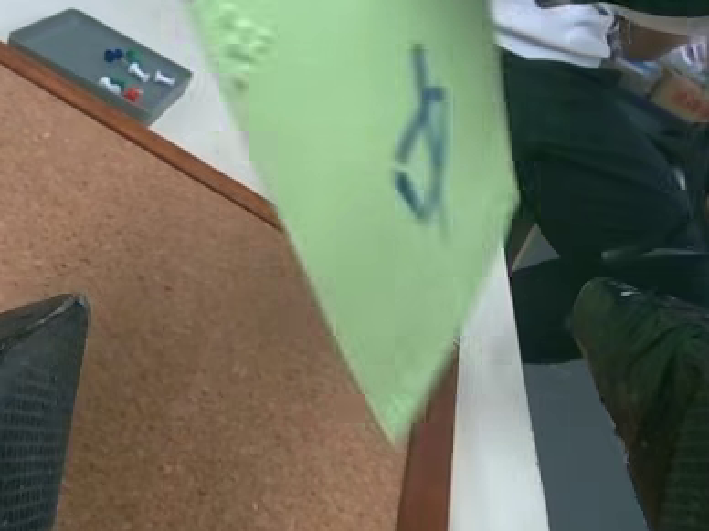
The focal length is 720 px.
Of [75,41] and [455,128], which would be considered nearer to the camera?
[455,128]

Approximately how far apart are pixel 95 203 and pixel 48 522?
0.229 metres

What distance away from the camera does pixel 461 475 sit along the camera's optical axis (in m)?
0.288

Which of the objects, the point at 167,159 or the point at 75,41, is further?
the point at 75,41

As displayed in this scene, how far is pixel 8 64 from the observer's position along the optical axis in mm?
338

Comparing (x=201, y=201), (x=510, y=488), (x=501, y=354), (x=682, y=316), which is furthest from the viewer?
(x=501, y=354)

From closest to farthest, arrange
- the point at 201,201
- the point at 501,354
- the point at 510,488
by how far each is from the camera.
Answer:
the point at 510,488 → the point at 201,201 → the point at 501,354

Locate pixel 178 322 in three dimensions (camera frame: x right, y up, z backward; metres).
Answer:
(-0.064, -0.021, -0.258)

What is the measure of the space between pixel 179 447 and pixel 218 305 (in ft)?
0.249

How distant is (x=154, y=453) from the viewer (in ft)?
0.677

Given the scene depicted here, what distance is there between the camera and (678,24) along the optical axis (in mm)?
145

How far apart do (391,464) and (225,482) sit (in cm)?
7.1

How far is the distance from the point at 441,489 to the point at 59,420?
20.0 cm

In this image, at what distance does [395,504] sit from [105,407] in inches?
4.05

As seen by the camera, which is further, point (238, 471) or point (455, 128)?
point (238, 471)

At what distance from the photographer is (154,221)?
0.301 m

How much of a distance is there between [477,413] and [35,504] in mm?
275

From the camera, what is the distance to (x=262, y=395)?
0.252 m

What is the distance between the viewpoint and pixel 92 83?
37.3 cm

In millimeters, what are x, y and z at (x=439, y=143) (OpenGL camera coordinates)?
(15, 22, -134)

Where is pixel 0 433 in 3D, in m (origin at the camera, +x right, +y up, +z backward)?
(-0.034, -0.016, -0.066)

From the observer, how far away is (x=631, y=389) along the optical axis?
9.0 cm

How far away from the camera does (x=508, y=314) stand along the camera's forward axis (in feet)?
1.549
